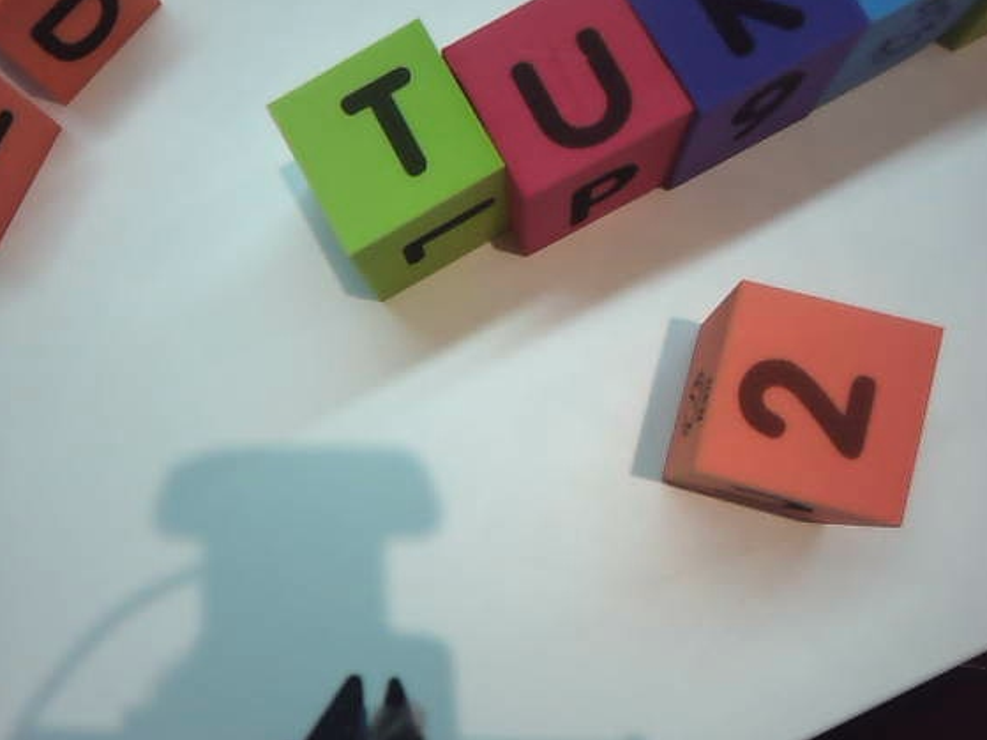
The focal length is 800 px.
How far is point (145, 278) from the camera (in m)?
0.275
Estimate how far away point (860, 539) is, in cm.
23.8
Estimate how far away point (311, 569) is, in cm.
25.4
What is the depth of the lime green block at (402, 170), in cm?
23.2
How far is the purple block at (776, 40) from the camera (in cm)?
20.4
